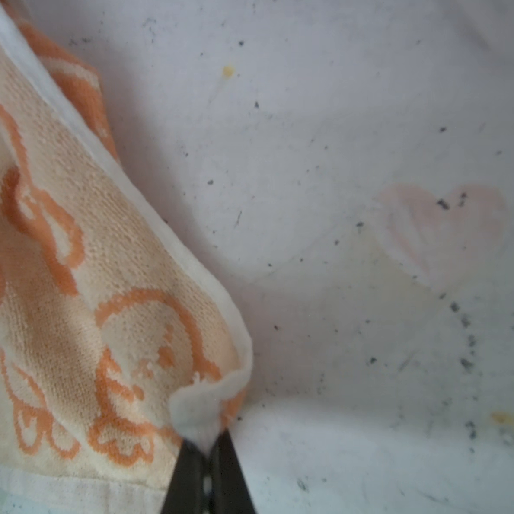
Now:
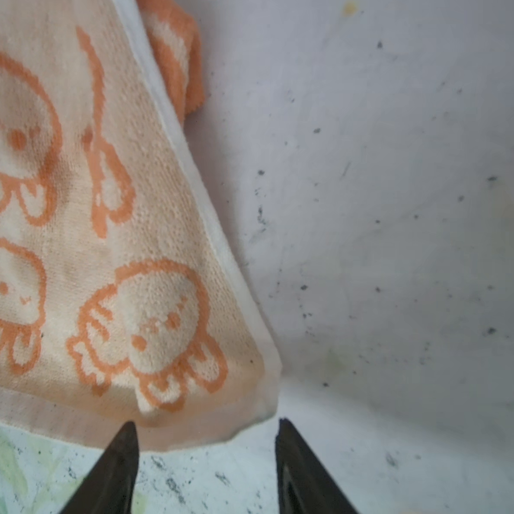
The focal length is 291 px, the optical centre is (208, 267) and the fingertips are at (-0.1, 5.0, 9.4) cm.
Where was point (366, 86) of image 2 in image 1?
[249, 142]
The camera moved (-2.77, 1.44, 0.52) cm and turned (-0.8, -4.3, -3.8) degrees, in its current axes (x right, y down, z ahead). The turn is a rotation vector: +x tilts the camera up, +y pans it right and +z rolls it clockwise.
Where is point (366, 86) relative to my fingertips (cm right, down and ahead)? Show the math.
Match in image 1: (249, 142)
Lens distortion: small
Corrected for the turn = (249, 142) rotated by (0.8, 4.3, 3.8) degrees = (280, 139)
Parallax in x = 280 − 366 = -86 px
Pixels from centre = 280 − 208 = 72 px
Depth = (focal length × move right − pixels from centre × move ahead) ÷ parallax = (291 × (-2.77) − 72 × 0.52) ÷ (-86) = (-806.07 − 37.44) ÷ (-86) = -843.51 ÷ (-86) = 9.8 cm
Right of the camera ≈ 5.3 cm
Down from the camera ≈ -5.7 cm
Offset = (right, down, depth) − fingertips = (5.3, -5.7, 9.8) − (-0.1, 5.0, 9.4) = (5.4, -10.7, 0.4) cm
Would closing now pinch that exact spot? no
